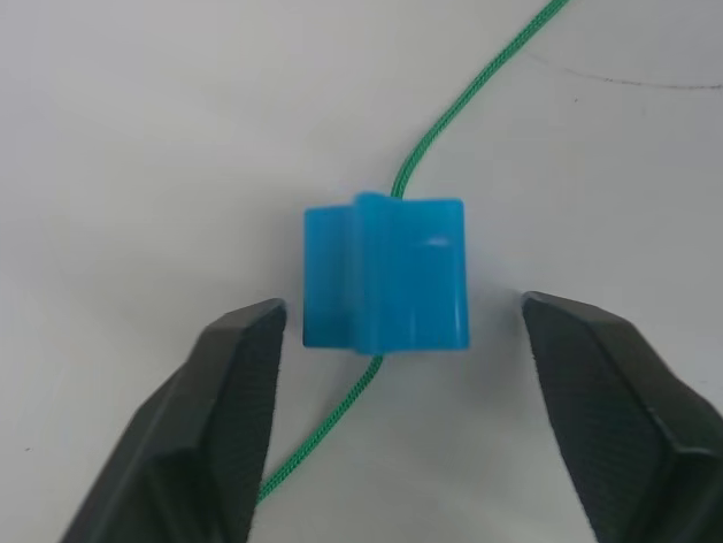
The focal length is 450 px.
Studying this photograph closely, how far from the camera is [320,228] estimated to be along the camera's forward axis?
89 millimetres

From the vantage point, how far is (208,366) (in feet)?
0.220

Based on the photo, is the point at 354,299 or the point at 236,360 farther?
the point at 354,299

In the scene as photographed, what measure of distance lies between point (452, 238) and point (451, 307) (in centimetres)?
1.4

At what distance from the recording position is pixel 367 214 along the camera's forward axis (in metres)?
0.084

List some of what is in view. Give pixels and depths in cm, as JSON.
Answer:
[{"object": "light blue block", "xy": [387, 273], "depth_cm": 9.0}]

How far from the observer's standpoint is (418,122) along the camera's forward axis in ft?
0.370

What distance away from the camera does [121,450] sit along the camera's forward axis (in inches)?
2.40

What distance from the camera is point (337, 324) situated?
0.087 metres

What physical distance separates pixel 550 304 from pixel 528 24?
0.073 m

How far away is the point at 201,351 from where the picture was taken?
70 mm

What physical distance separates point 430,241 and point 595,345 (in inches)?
1.43

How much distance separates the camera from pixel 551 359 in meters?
0.087

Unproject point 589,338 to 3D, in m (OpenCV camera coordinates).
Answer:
(0.037, 0.011, 0.072)

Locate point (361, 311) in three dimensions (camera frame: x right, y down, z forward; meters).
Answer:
(0.000, 0.008, 0.093)

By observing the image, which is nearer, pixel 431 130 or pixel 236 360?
pixel 236 360
